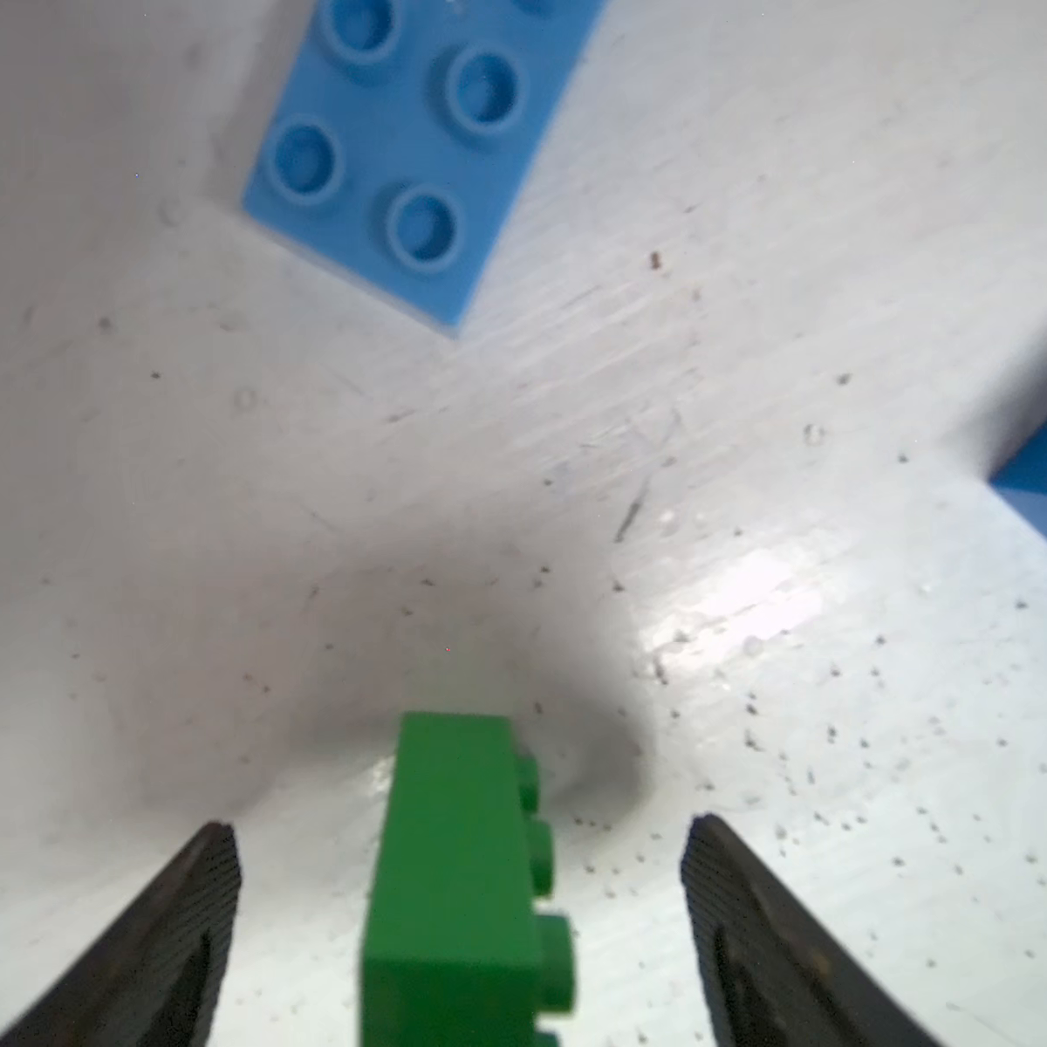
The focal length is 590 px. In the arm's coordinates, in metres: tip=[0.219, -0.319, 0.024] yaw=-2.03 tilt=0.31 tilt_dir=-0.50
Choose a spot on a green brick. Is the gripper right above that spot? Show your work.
Green brick: pixel (466, 957)
Where the gripper would land: (453, 791)
Gap right in the picture ≈ 0.001 m
Gap up in the picture ≈ 0.013 m, after correcting for the viewing angle (in raw pixels, the point is below the landing spot)
Picture right, in the arm's axes = (cos(yaw), sin(yaw)) = (cos(-2.03), sin(-2.03)) = (-0.443, -0.896)
Picture up, in the arm's axes = (-sin(yaw), cos(yaw)) = (0.896, -0.443)
Move = gap right · picture right + gap up · picture up = 0.001 · (-0.443, -0.896) + 0.013 · (0.896, -0.443) = (0.011, -0.007) m
New position = tip + move = (0.219, -0.319) + (0.011, -0.007) = (0.230, -0.326) m
Length of the move = √(0.011² + (-0.007)²) = 0.013 m
Lined up (within 0.02 m)? 0.013 < 0.02, so yes
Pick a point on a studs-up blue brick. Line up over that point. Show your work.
Studs-up blue brick: pixel (425, 85)
Where the gripper would land: (453, 791)
Gap right in the picture ≈ -0.003 m
Gap up in the picture ≈ 0.103 m
Picture right, in the arm's axes = (cos(yaw), sin(yaw)) = (cos(-2.03), sin(-2.03)) = (-0.443, -0.896)
Picture up, in the arm's axes = (-sin(yaw), cos(yaw)) = (0.896, -0.443)
Move = gap right · picture right + gap up · picture up = -0.003 · (-0.443, -0.896) + 0.103 · (0.896, -0.443) = (0.094, -0.043) m
New position = tip + move = (0.219, -0.319) + (0.094, -0.043) = (0.313, -0.362) m
Length of the move = √(0.094² + (-0.043)²) = 0.103 m
Lined up already (within 0.02 m)? 0.103 ≥ 0.02, so no
